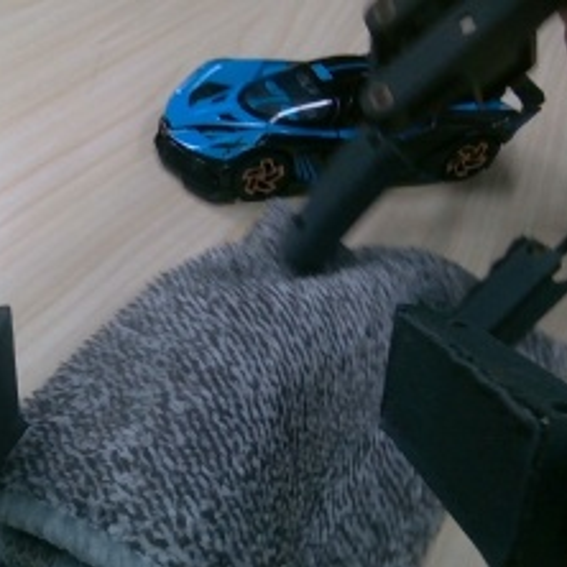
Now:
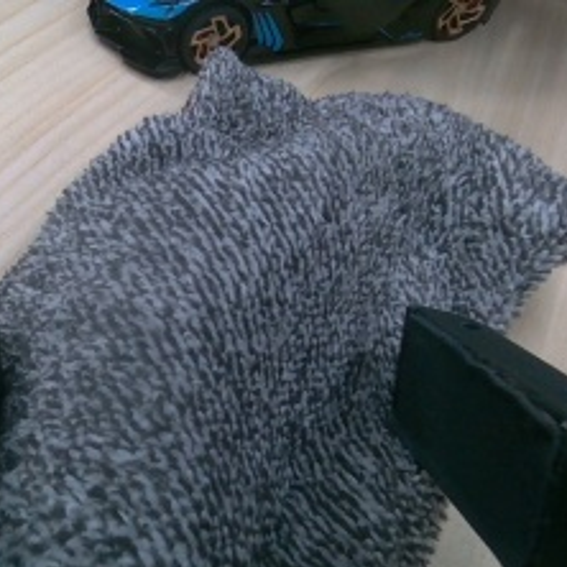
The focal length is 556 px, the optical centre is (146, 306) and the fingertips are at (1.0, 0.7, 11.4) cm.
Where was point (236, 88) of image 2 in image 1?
[291, 233]
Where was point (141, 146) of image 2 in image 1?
[225, 260]
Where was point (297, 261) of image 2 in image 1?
[345, 364]
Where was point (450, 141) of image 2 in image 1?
[460, 291]
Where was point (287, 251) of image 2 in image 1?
[338, 354]
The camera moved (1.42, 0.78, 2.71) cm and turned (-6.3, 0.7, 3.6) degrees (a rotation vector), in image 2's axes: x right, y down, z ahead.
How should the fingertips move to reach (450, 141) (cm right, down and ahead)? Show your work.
Same point in image 1: (460, 291)
Lens distortion: small
With the camera's turn undone = (460, 291) rotated by (6.3, -0.7, -3.6) degrees = (451, 210)
Disparity in y = 210 − 141 = 69 px
Pixels from centre = 210 − 306 = -96 px
Depth = (focal length × move down − pixels from centre × move ahead) / disparity = (556 × 0.78 − (-96) × 2.71) / 69 = (433.68 − (-260.16)) / 69 = 693.84 / 69 = 10.1 cm
Right of the camera = (x − centre x) × depth / focal length = (450 − 146) × 10.1 / 556 = 5.5 cm
Down from the camera = (y − centre y) × depth / focal length = (141 − 306) × 10.1 / 556 = -3.0 cm
From the fingertips = (right, down, depth) − fingertips = (5.5, -3.0, 10.1) − (1.0, 0.7, 11.4) = (4.5, -3.7, -1.3) cm
Would closing now pinch that exact spot? no
